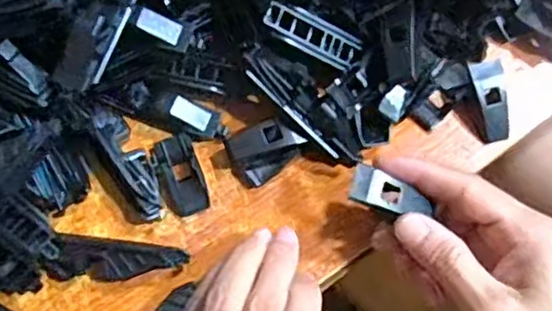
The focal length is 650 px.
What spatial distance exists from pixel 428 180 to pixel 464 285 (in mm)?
48

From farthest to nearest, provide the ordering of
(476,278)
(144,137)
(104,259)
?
1. (144,137)
2. (104,259)
3. (476,278)

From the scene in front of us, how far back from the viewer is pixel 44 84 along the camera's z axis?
0.282 m

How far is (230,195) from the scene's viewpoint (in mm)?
330

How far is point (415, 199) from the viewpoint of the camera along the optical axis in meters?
0.296

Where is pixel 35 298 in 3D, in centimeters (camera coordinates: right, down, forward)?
(-11.5, 6.8, 31.1)

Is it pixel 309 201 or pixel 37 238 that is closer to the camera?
pixel 37 238

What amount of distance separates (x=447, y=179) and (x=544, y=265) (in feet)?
0.172

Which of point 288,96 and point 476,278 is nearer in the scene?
point 476,278

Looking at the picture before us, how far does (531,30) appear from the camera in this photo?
357 mm

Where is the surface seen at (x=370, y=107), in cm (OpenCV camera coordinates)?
(4.8, -2.4, 33.5)

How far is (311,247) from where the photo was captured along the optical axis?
32.3 cm

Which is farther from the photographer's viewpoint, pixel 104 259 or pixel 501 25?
pixel 501 25

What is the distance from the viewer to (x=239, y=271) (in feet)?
0.930

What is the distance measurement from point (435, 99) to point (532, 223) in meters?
0.100

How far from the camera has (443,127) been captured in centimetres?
34.5

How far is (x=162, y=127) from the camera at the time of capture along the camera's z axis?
1.099ft

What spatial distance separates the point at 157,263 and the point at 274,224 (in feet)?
0.199

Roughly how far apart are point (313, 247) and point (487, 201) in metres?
0.087

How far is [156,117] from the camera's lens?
33.2cm

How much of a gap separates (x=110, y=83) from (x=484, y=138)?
195 mm

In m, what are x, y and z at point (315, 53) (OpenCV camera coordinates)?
(0.020, -0.051, 0.326)

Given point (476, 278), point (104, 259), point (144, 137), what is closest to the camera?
point (476, 278)
